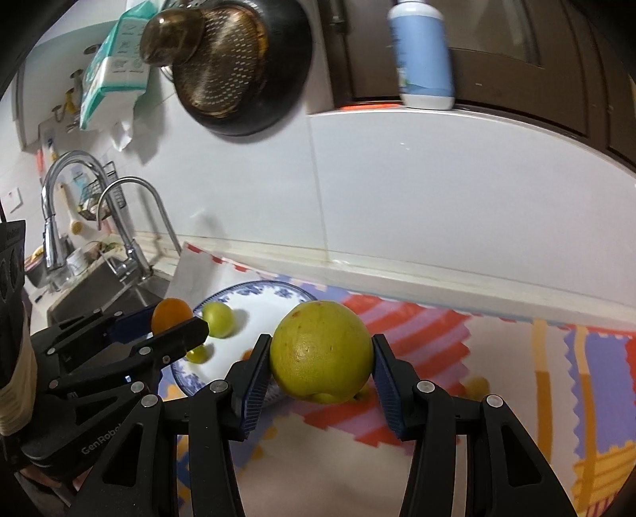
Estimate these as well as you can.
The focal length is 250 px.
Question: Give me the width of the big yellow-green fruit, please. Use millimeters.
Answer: 46 millimetres

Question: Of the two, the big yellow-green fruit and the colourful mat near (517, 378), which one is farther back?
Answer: the colourful mat

